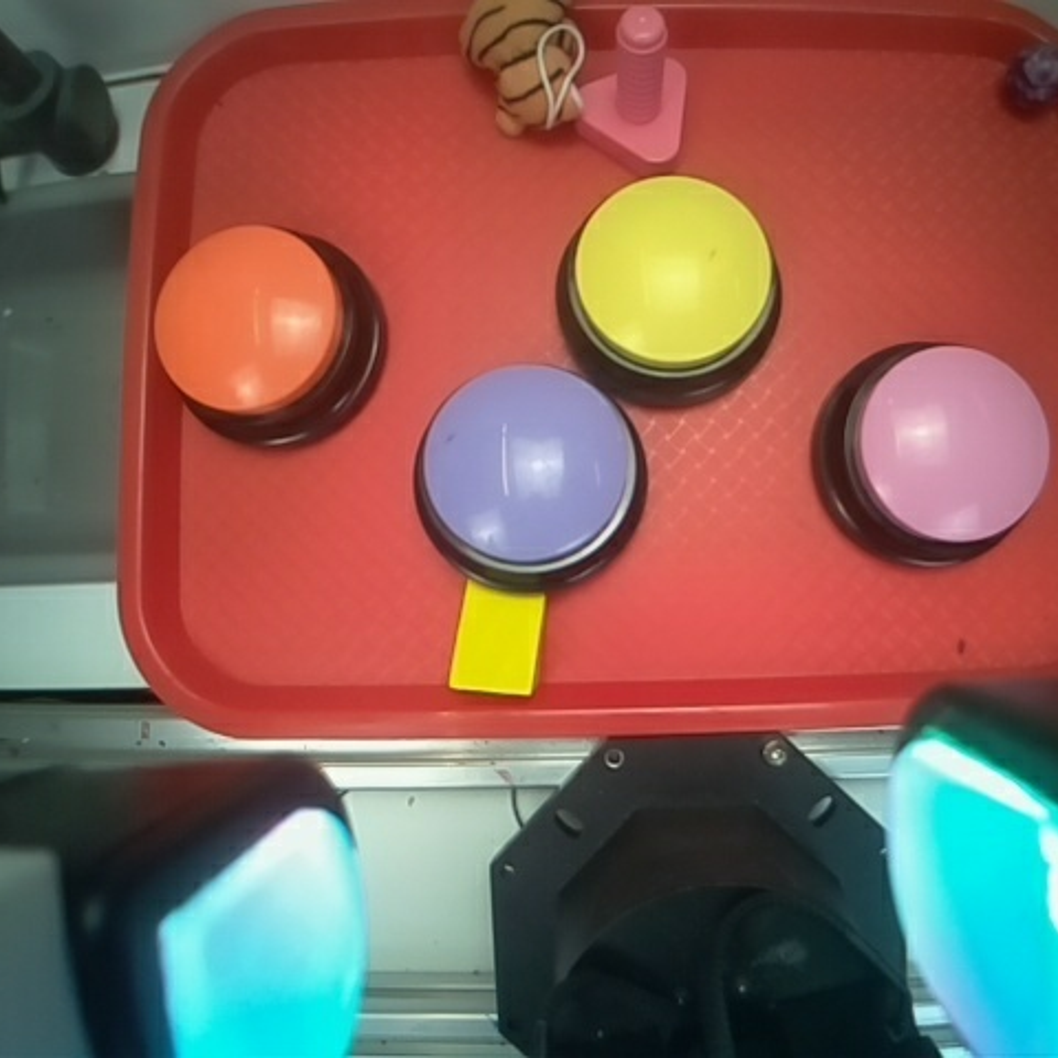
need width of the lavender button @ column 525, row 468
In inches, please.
roughly 3.1 in

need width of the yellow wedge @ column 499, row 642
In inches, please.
roughly 1.2 in

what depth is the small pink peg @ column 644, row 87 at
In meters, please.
roughly 0.268 m

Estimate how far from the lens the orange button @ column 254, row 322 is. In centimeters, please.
roughly 25.3 cm

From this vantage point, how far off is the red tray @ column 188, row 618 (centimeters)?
roughly 28.0 cm

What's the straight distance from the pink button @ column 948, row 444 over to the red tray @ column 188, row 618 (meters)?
roughly 0.296 m

